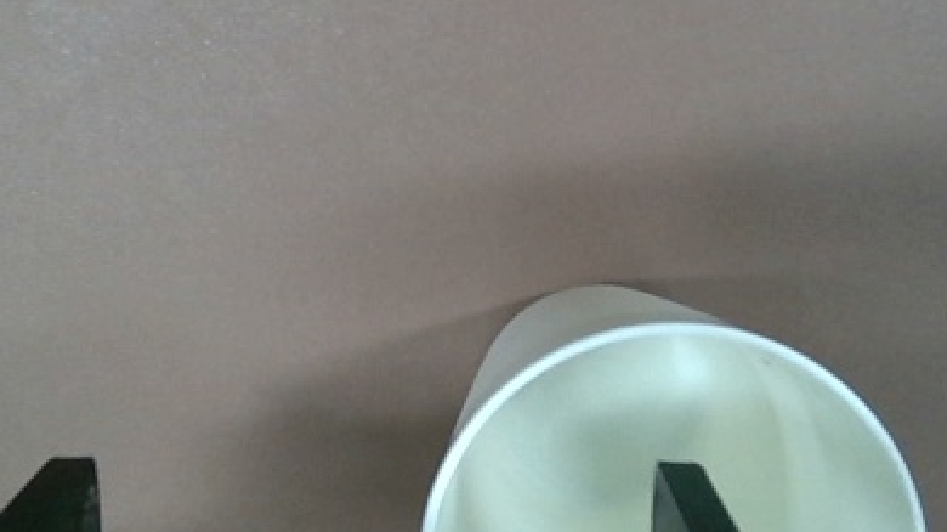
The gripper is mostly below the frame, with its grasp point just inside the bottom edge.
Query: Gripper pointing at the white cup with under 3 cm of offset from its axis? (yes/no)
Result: No
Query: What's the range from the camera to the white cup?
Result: 22.1 cm from the camera.
